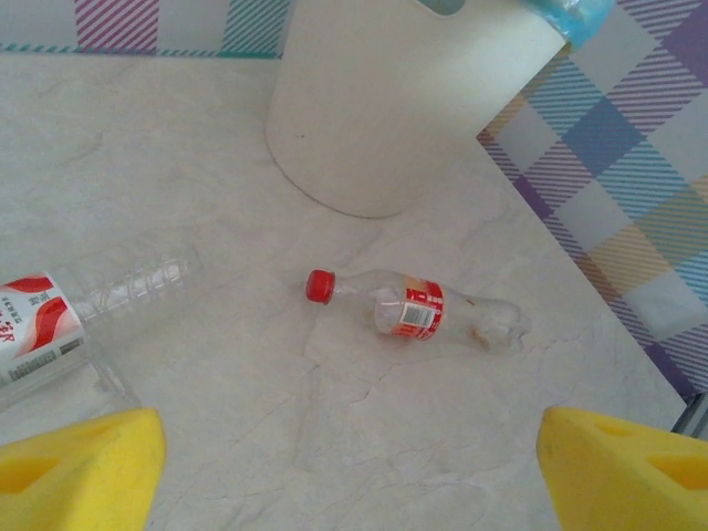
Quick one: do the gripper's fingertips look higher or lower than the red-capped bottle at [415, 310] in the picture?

Lower.

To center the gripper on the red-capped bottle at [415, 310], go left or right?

Right.

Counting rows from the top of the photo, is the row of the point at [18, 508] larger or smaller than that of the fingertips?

Larger.

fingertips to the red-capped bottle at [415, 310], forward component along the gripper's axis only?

About 28.2 centimeters.

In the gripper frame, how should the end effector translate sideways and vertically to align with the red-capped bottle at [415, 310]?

Right by 6.3 centimeters, then down by 14.4 centimeters.

